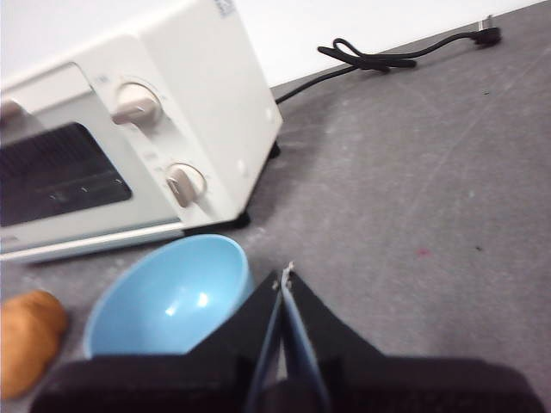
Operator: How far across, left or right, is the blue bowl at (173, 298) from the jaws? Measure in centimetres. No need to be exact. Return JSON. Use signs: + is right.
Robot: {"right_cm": -9}
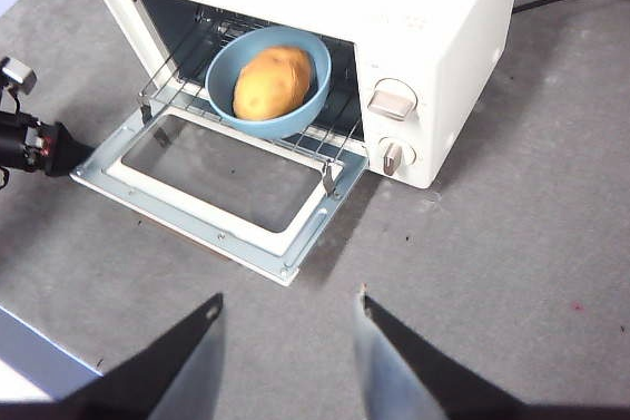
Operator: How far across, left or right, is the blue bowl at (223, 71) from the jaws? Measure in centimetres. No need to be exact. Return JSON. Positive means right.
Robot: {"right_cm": -6}
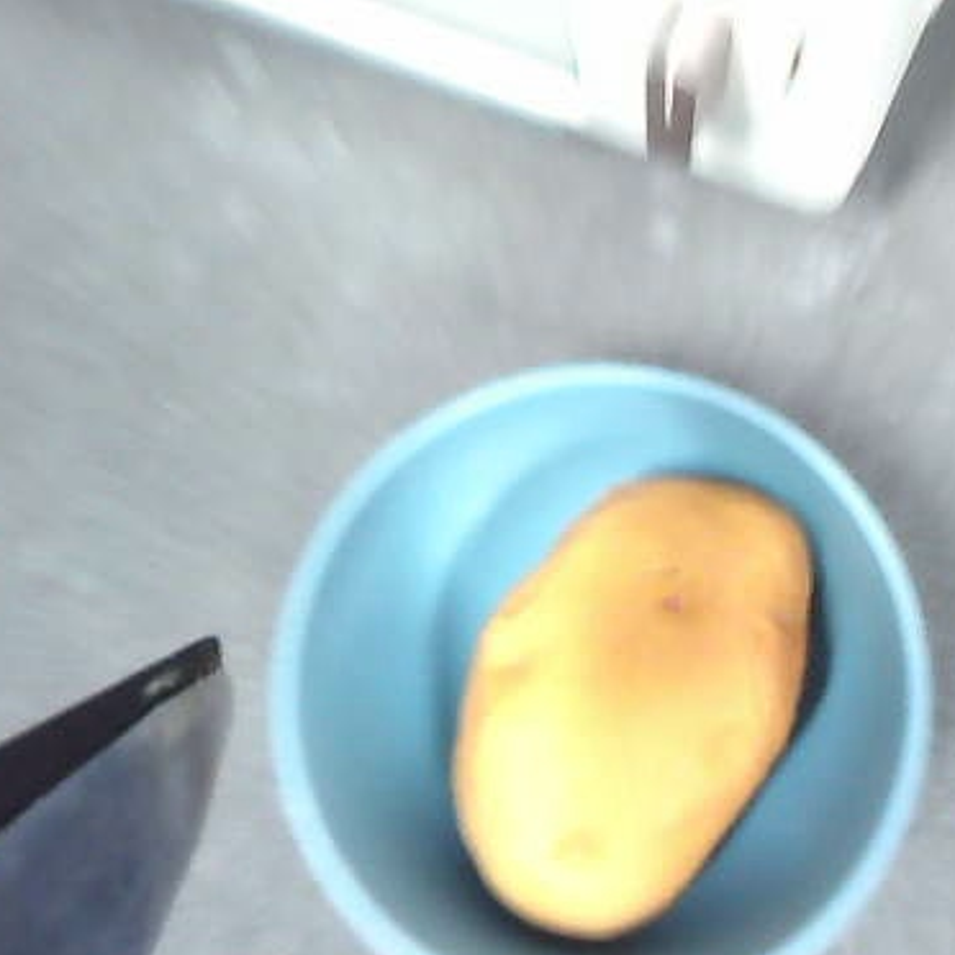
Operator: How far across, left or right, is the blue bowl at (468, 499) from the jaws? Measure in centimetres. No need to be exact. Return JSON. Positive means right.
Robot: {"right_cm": -3}
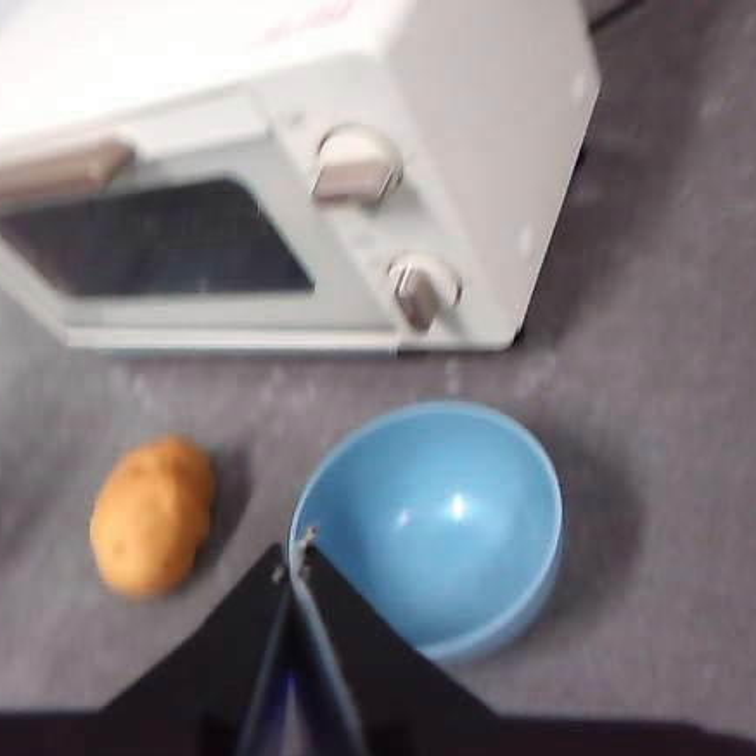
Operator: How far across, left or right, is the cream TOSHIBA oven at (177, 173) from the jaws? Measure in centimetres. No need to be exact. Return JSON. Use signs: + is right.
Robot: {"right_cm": -6}
